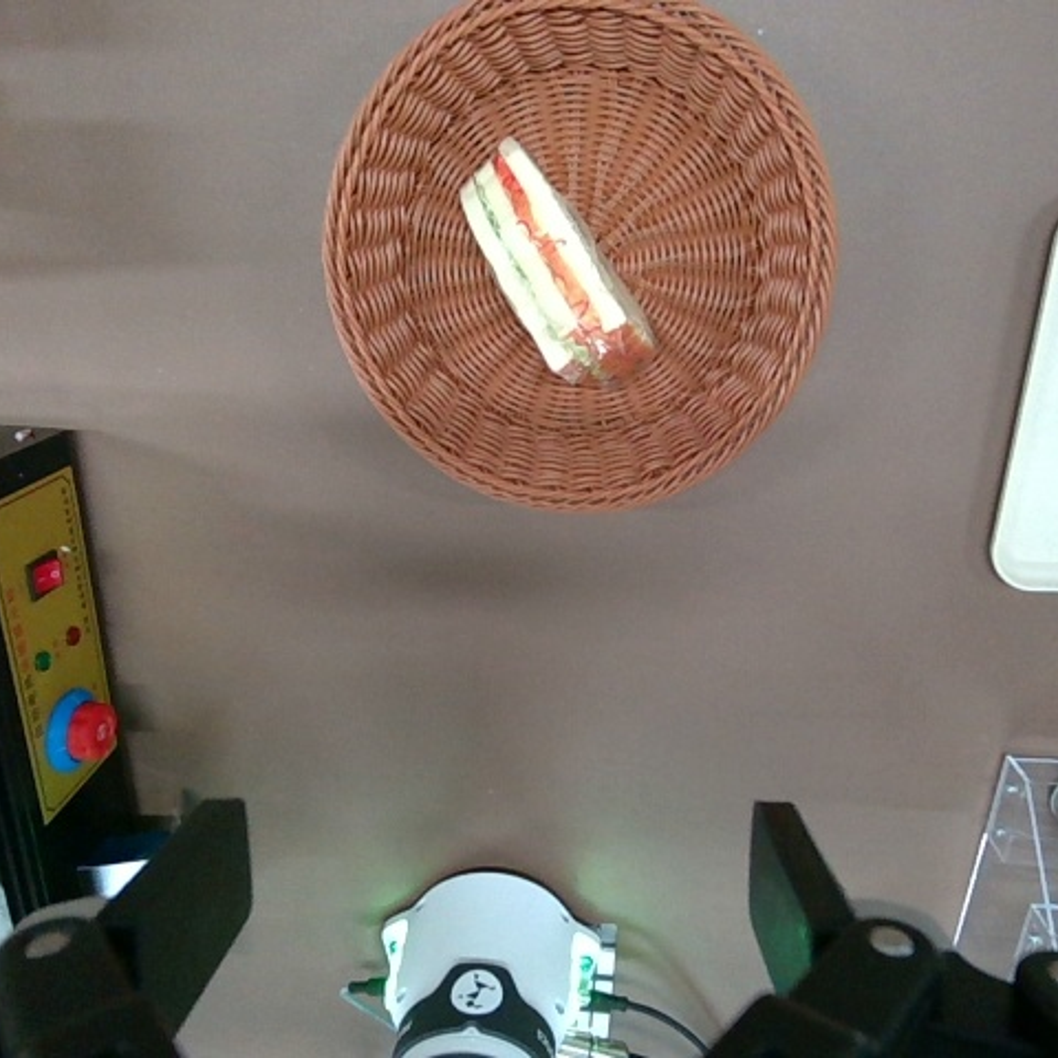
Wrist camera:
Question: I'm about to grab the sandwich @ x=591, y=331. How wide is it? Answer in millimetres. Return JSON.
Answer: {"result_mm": 53}

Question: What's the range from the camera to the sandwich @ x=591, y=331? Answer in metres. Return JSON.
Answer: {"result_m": 0.432}

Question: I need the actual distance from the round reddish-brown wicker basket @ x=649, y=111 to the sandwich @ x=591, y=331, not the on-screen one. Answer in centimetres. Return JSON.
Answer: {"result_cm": 16.1}

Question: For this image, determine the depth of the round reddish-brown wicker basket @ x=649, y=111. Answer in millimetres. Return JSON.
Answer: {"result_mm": 495}

